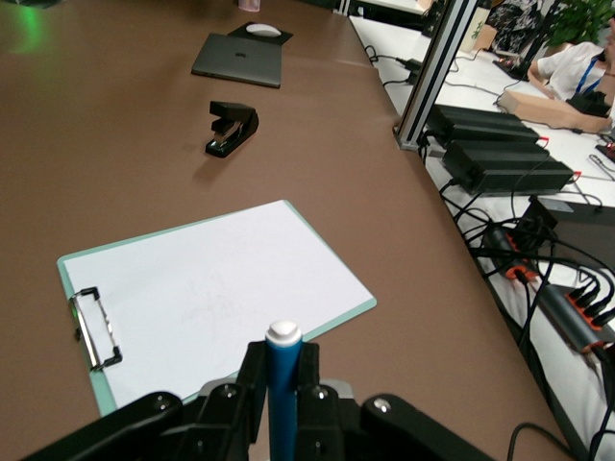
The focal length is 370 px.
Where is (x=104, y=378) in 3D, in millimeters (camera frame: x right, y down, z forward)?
(-185, 132, 331)

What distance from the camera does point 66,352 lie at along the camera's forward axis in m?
0.342

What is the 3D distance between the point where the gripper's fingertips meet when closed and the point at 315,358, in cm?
2.6

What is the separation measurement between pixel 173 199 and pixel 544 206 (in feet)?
1.875

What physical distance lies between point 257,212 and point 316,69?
687 mm

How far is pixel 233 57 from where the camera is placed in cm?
96.3

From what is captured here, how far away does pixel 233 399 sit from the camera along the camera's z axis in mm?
115

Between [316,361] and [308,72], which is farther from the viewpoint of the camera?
[308,72]

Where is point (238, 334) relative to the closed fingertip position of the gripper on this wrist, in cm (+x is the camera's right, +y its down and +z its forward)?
(-6.4, 4.8, 22.7)

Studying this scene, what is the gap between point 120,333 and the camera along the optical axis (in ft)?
1.192

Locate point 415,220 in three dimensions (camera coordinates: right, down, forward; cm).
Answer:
(17.4, -2.0, 61.2)

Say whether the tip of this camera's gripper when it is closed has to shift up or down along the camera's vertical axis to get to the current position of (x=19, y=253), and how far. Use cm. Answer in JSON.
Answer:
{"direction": "up", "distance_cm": 3.7}

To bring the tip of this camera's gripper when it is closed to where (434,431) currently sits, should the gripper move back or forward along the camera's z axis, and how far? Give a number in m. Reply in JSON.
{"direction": "back", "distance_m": 0.065}

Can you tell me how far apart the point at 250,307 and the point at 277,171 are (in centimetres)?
28.7

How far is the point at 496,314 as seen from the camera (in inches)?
19.29

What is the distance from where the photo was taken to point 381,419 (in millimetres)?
104

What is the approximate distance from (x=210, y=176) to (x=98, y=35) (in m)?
0.654

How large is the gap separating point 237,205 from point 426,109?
47.5cm

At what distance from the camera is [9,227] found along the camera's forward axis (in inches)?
17.10

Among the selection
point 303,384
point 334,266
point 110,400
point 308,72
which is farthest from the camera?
point 308,72

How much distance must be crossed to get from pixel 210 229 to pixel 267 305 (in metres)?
0.142

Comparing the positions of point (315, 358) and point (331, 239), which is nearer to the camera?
point (315, 358)

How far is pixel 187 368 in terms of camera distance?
353 mm

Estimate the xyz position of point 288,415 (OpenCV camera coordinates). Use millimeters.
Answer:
(-9, 76, 154)

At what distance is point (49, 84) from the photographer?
2.286ft

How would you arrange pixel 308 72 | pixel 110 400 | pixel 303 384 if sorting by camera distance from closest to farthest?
pixel 303 384 < pixel 110 400 < pixel 308 72

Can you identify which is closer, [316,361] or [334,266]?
[316,361]
